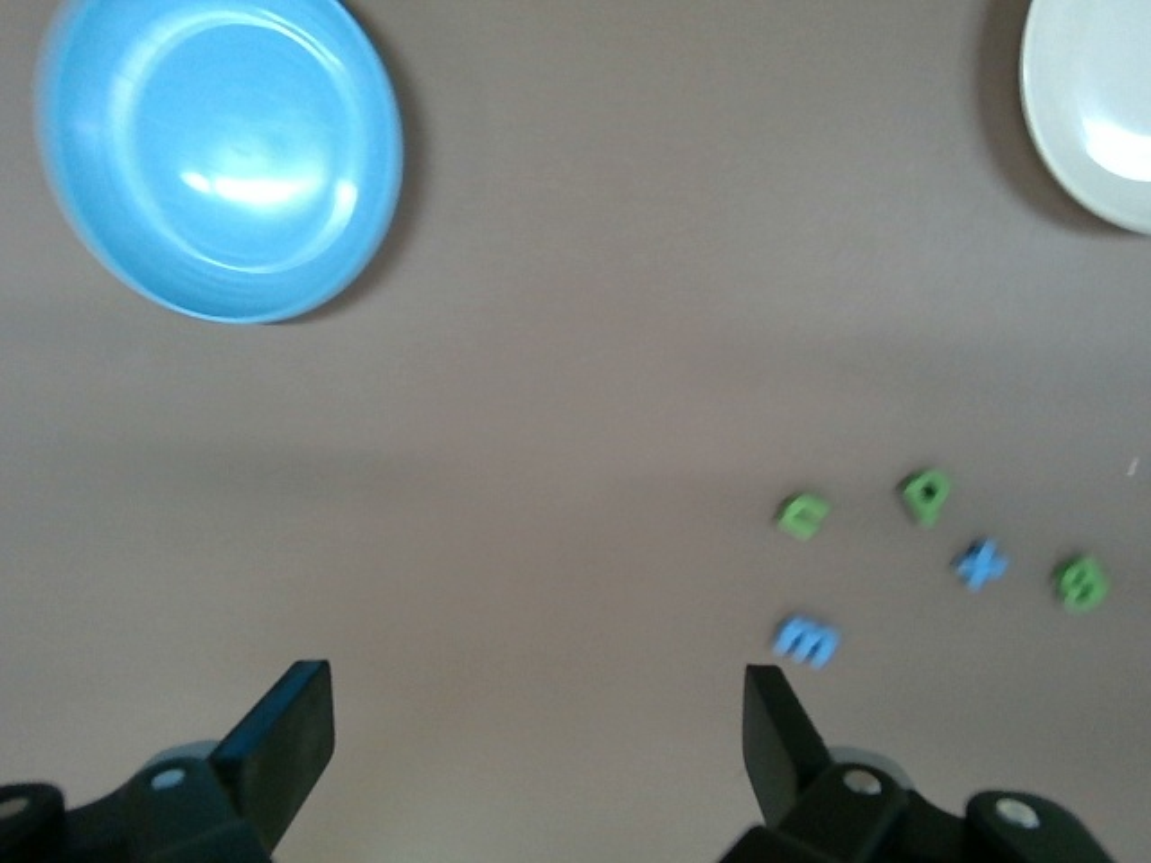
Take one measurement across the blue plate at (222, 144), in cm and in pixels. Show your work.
Real size ≈ 20.1 cm
Edge pixels: (45, 161), (401, 161)
Apparent size = 401 - 45 = 356 px
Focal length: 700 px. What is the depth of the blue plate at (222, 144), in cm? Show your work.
Depth = focal length · real size / apparent size = 700 · 20.1 / 356 = 39.5 cm
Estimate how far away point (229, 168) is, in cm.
40.5
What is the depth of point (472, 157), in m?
0.405
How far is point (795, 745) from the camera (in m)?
0.117
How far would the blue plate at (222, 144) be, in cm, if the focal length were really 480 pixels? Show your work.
Depth = focal length · real size / apparent size = 480 · 20.1 / 356 = 27.1 cm
